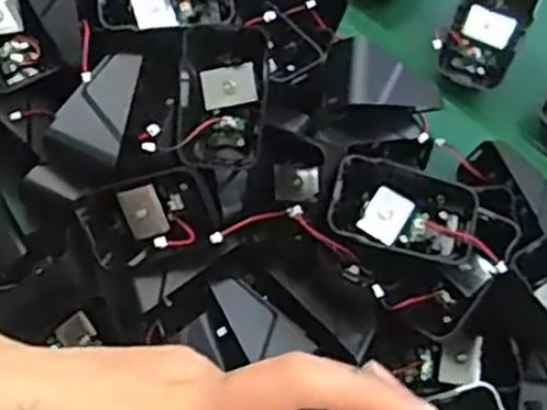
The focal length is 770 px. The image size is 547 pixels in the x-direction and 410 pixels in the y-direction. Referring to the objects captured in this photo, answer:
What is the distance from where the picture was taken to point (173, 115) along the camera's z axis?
0.375m

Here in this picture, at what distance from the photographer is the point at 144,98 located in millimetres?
392

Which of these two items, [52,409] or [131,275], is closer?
[52,409]

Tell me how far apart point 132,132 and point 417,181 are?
14.7 centimetres

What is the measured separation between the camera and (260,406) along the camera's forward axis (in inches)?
9.39

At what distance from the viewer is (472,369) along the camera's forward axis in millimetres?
402

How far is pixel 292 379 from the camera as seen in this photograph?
23.7cm

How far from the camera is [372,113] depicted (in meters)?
0.430

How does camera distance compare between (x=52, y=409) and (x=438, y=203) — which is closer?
(x=52, y=409)

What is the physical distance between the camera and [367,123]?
0.433m

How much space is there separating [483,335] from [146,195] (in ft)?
0.617

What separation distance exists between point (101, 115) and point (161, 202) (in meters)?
0.054

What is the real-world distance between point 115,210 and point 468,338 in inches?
7.69

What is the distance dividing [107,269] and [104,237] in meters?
0.017

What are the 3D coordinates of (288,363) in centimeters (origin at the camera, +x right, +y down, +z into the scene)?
(0.5, 4.9, 23.9)

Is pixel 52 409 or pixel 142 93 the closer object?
pixel 52 409

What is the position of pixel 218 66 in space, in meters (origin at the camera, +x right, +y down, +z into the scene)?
(-0.028, -0.070, 0.384)

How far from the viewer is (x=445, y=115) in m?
0.477

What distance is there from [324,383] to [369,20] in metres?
0.325

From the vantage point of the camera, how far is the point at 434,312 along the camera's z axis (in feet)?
1.306

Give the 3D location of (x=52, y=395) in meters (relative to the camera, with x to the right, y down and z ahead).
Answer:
(-0.074, 0.063, 0.252)
